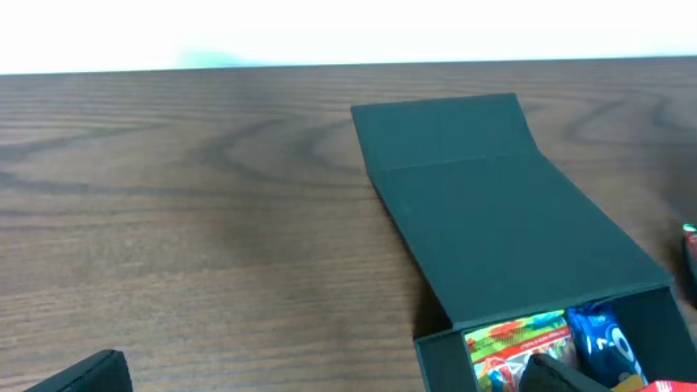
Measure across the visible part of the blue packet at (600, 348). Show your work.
Real size ≈ 3.9 cm
Endpoints: (580, 359), (624, 337)
Size in the image = √((624 - 580)² + (359 - 337)²) = 49 px
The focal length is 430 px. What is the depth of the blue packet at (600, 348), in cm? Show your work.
Depth = focal length × real size / size in the image = 430 × 3.9 / 49 = 34.2 cm
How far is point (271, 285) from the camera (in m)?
0.368
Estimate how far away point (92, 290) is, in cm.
34.1
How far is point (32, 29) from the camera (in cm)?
38.8
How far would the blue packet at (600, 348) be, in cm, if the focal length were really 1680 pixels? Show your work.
Depth = focal length × real size / size in the image = 1680 × 3.9 / 49 = 133.7 cm
